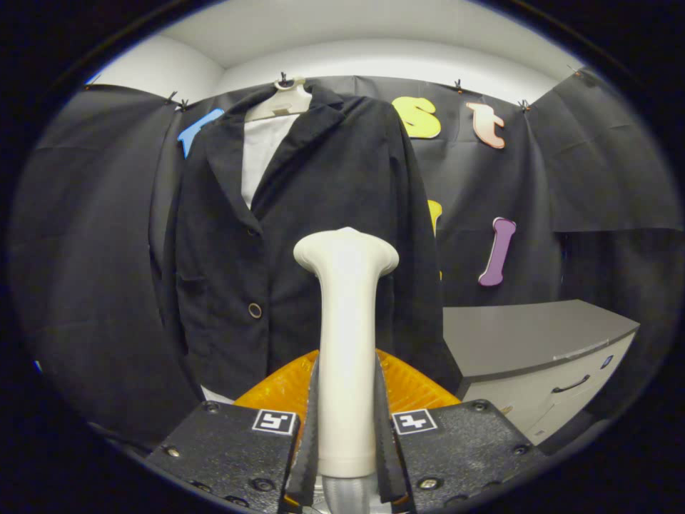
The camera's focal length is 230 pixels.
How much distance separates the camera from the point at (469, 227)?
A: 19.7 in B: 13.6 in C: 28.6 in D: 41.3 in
C
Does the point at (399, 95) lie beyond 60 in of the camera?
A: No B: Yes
A
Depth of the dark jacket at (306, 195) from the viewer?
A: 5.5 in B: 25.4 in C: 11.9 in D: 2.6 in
C
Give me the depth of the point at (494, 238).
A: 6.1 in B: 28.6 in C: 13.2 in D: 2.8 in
B
